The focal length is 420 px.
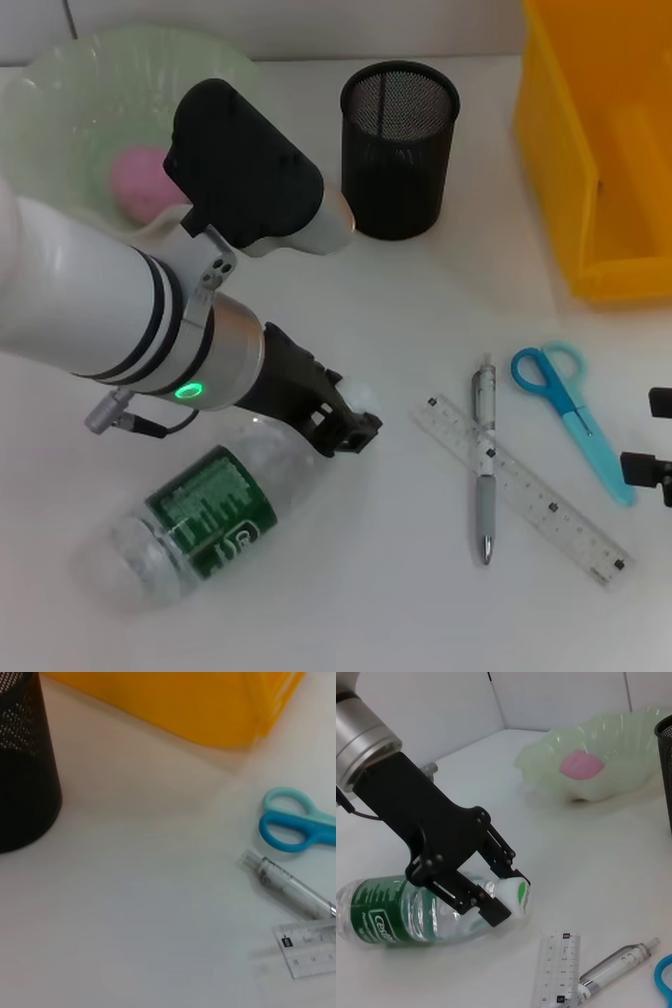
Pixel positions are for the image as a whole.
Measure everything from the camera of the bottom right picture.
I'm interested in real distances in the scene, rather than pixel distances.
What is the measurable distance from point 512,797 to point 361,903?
0.314 metres

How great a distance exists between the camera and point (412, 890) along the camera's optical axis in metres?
0.342

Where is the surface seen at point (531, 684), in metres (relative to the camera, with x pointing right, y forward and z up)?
(0.053, 0.814, 0.295)

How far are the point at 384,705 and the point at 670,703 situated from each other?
0.538m

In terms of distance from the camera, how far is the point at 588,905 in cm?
35.0

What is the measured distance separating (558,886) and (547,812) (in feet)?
0.538

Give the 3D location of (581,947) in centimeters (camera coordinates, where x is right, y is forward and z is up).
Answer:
(5.7, 31.2, -7.9)

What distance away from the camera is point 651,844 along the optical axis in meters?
0.397

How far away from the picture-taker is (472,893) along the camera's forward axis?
302 millimetres

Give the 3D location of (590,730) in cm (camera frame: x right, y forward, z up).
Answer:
(12.9, 62.9, 16.4)

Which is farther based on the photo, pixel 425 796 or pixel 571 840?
pixel 571 840

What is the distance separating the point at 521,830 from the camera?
0.512 meters

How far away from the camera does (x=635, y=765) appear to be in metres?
0.499

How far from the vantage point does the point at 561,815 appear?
514 mm

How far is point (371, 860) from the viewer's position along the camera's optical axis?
57.9 cm

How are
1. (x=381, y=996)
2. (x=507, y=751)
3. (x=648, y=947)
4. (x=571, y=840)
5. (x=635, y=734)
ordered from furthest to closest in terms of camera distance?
1. (x=507, y=751)
2. (x=635, y=734)
3. (x=571, y=840)
4. (x=381, y=996)
5. (x=648, y=947)

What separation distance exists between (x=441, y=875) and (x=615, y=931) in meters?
0.135

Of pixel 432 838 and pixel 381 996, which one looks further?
pixel 381 996

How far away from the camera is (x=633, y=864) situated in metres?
0.378

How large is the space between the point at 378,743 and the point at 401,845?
317 mm

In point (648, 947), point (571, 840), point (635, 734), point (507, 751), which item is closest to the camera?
point (648, 947)

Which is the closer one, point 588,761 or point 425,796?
point 425,796

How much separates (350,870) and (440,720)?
0.452 m
